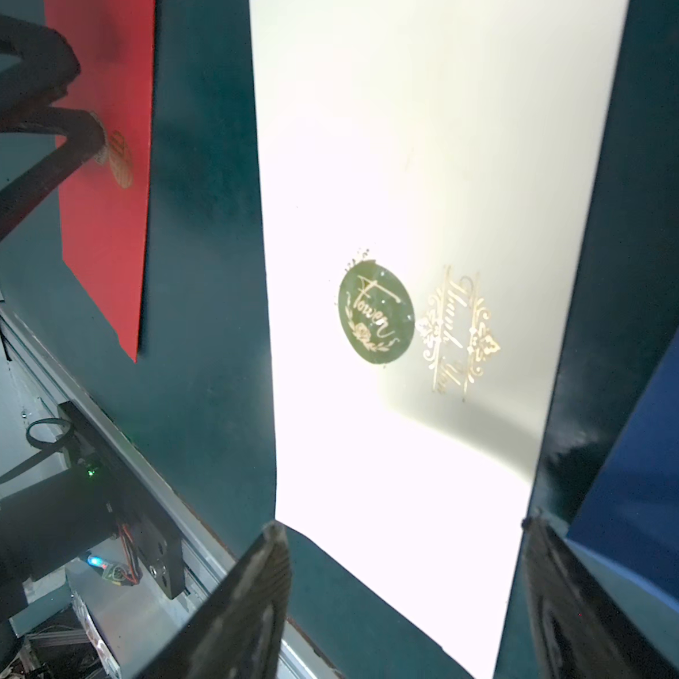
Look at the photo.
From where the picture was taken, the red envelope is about 17.6 centimeters away.
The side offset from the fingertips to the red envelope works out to 13.5 centimeters left.
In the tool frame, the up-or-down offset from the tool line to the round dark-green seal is 4.1 centimeters up.
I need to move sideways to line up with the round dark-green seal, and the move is 0.8 centimeters left.
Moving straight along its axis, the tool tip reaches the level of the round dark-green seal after 4.9 centimeters.
